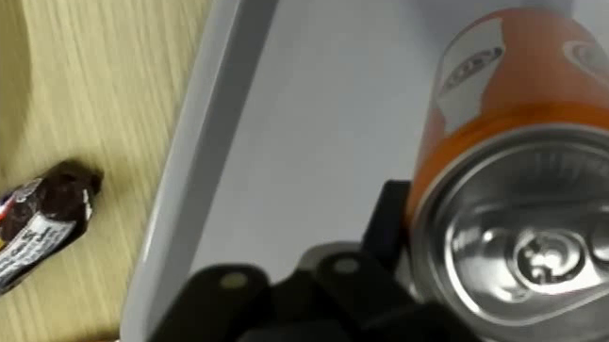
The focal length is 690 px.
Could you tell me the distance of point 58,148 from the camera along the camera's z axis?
12.29 inches

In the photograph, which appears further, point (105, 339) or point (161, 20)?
point (105, 339)

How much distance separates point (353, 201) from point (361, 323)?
0.622 feet

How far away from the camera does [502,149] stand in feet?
0.419

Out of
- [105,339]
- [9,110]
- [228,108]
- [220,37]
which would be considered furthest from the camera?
[105,339]

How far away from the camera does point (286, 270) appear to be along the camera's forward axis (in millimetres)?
312

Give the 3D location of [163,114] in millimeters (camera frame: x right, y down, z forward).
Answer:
(-57, -24, 295)

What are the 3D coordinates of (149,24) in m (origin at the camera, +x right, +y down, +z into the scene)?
(-0.060, -0.058, 0.279)

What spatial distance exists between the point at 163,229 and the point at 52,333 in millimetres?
103

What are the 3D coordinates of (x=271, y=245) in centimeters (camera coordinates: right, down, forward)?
(-1.3, 3.2, 30.8)

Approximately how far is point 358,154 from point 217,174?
0.060 m

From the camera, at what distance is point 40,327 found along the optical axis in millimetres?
358

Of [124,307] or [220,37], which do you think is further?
[124,307]

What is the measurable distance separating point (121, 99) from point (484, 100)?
0.191m

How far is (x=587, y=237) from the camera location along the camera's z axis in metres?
0.129

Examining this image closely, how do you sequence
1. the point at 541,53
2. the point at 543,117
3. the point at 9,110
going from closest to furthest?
the point at 543,117
the point at 541,53
the point at 9,110

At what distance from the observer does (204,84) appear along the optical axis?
0.872 ft

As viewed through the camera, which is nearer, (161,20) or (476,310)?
(476,310)

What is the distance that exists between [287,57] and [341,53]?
0.071ft

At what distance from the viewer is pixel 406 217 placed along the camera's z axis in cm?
14.2

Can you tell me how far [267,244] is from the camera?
12.11 inches

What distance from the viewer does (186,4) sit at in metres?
0.272

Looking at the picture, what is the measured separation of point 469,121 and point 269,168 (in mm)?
162
